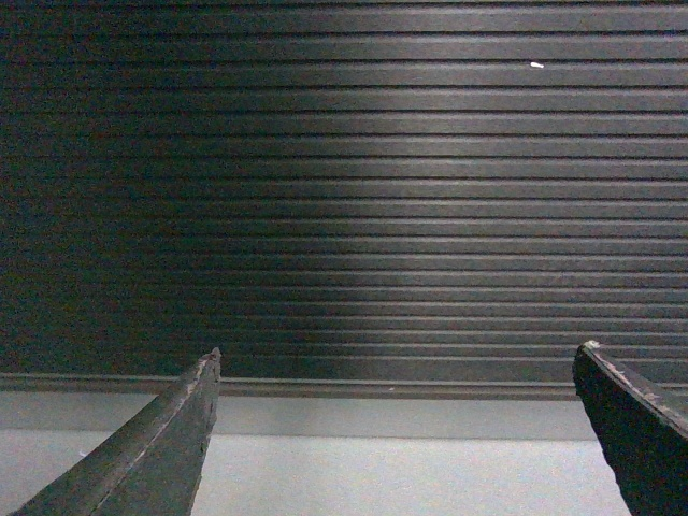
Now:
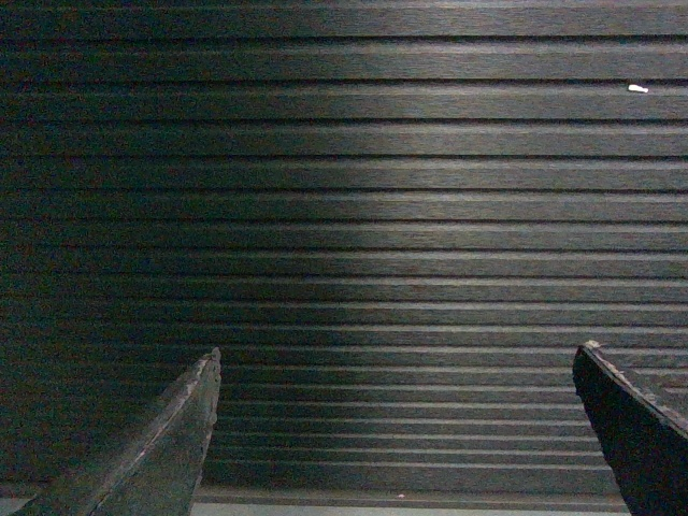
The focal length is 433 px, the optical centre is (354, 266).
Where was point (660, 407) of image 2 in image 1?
on the gripper
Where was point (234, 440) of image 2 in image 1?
[256, 345]
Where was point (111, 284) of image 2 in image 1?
[174, 221]
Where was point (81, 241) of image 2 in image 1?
[156, 190]
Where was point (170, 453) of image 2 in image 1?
on the gripper
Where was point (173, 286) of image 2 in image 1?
[217, 222]
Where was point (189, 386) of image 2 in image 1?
on the gripper
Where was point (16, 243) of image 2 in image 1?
[112, 192]
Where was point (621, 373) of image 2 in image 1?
on the gripper
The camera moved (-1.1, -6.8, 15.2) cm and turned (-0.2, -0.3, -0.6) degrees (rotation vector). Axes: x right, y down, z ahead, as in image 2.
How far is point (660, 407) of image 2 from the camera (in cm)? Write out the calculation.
Match in image 1: it moves with the camera, so can't triangulate
Estimated depth ~ 7.7 cm
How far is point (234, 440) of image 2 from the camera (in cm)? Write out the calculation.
Match in image 1: (256, 345)
Lens distortion: small
With the camera's turn undone = (256, 345) rotated by (0.2, 0.3, 0.6) degrees = (258, 342)
Disparity in y = 342 - 440 = -98 px
Pixels from centre = 342 - 266 = 76 px
Depth = (focal length * move down - pixels from centre * move ahead) / disparity = (433 * (-6.8) - 76 * 15.2) / (-98) = (-2944.4 - 1155.2) / (-98) = -4099.6 / (-98) = 41.8 cm
